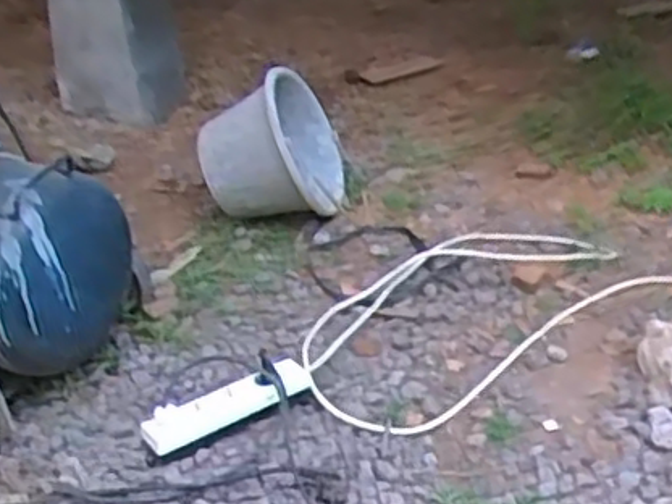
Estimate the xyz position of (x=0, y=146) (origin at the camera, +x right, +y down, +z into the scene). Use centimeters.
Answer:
(-45.7, -14.4, 136.3)

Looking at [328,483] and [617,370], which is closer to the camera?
[328,483]

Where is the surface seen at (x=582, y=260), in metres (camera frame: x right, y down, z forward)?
(0.424, 0.015, 1.684)

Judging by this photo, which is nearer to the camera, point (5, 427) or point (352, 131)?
point (5, 427)

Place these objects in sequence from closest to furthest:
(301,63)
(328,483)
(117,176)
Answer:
1. (328,483)
2. (117,176)
3. (301,63)

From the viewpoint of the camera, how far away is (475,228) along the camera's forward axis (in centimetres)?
181.2

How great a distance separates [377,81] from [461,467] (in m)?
1.233

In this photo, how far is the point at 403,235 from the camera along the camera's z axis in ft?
5.893

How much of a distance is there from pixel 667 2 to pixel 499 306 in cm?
139.2

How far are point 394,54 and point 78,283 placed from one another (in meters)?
1.373

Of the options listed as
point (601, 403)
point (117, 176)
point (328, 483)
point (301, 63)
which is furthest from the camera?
point (301, 63)

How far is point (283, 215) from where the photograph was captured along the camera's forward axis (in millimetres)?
1799

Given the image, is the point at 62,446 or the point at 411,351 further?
the point at 411,351

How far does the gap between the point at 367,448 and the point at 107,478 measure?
1.120 ft

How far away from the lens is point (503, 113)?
7.177 ft

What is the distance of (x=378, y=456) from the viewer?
132.5 centimetres

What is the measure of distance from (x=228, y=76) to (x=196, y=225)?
0.675 m

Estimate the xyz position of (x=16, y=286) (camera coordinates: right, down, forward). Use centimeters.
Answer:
(-40.1, 4.4, 125.6)

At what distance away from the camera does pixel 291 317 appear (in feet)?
5.173

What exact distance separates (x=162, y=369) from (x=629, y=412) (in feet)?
2.196

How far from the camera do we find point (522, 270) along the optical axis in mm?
1667

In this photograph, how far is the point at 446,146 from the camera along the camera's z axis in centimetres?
204.6

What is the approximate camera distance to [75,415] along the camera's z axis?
1383 millimetres
